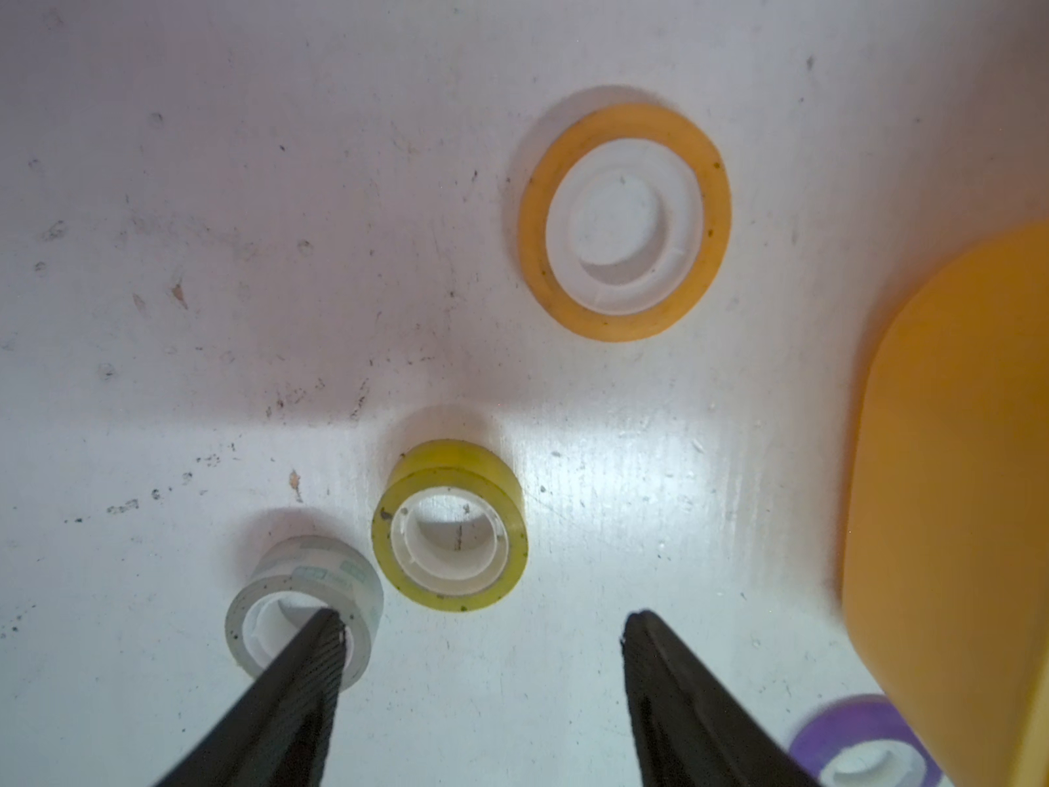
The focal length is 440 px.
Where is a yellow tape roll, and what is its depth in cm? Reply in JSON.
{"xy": [446, 528], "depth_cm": 14.8}
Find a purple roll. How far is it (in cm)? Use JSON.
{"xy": [861, 719], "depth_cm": 16.4}
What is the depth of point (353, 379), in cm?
13.3
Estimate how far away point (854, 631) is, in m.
0.14
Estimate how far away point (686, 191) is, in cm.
11.1
